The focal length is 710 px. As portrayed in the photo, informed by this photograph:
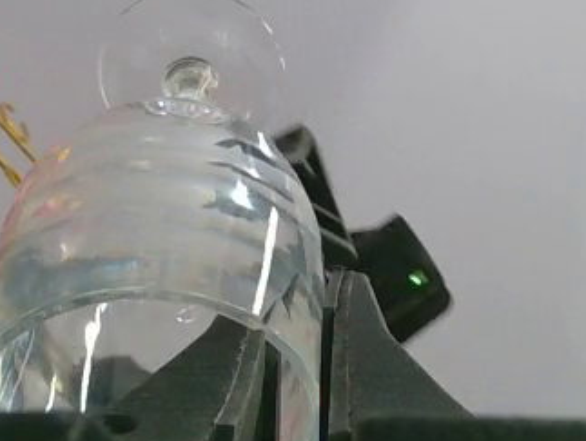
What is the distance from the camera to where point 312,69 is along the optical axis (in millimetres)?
831

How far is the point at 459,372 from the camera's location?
2.853 ft

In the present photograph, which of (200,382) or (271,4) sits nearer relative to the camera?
(200,382)

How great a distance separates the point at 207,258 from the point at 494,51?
757 millimetres

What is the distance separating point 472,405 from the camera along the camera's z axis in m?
0.875

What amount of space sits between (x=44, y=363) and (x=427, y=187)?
2.407 ft

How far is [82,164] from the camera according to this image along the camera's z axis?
15.7 centimetres

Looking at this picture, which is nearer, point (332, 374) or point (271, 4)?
point (332, 374)

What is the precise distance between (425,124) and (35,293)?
742 mm

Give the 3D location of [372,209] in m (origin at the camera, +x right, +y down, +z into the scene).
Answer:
(0.096, -0.013, 0.844)

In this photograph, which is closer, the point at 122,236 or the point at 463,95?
the point at 122,236

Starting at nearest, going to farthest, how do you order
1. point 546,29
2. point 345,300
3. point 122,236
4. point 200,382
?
point 200,382 → point 345,300 → point 122,236 → point 546,29

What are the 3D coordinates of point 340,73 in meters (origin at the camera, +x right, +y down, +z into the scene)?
(0.056, -0.173, 0.831)

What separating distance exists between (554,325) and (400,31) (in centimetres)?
40.6

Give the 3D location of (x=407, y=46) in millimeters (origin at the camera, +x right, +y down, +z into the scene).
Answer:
(135, -205, 825)

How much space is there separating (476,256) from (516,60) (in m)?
0.239

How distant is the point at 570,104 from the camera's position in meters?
0.827

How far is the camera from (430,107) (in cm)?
83.3

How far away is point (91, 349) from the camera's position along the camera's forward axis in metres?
0.150

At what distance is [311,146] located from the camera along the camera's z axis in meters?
0.393

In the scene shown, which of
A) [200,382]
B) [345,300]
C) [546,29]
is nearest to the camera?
[200,382]

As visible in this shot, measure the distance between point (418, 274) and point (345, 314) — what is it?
0.330 m

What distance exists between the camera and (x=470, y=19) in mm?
818
